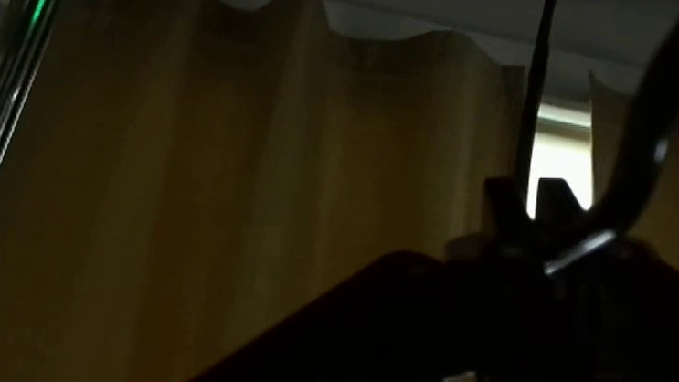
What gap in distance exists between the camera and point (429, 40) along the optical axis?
4.237 ft

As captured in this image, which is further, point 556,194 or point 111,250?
point 111,250

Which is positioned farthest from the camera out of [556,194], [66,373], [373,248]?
[373,248]

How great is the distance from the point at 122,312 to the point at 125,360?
0.248 feet

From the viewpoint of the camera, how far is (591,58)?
1.424 metres

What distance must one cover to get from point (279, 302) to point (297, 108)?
0.338 m

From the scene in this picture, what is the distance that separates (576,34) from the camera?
4.801ft

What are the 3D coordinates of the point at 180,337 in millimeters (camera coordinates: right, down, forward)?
(-241, 223, 1074)

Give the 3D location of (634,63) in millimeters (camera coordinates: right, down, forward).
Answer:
(660, -285, 1431)

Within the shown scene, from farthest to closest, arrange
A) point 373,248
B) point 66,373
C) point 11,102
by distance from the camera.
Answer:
point 373,248
point 66,373
point 11,102

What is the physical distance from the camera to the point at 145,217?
1.152m

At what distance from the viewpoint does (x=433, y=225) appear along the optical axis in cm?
114.7

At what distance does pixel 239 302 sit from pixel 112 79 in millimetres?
507

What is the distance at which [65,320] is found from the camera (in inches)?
42.63

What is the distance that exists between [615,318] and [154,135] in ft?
3.838

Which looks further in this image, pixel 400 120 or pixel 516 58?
pixel 516 58

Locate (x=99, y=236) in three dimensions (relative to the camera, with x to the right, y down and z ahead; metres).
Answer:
(-0.387, 0.071, 1.139)

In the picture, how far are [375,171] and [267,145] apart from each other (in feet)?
0.670

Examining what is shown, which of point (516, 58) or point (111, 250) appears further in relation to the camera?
point (516, 58)

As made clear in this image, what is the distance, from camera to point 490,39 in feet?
4.821

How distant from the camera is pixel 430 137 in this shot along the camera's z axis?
3.964 feet

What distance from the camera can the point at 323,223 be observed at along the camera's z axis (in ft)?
3.818

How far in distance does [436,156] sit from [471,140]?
0.272 ft
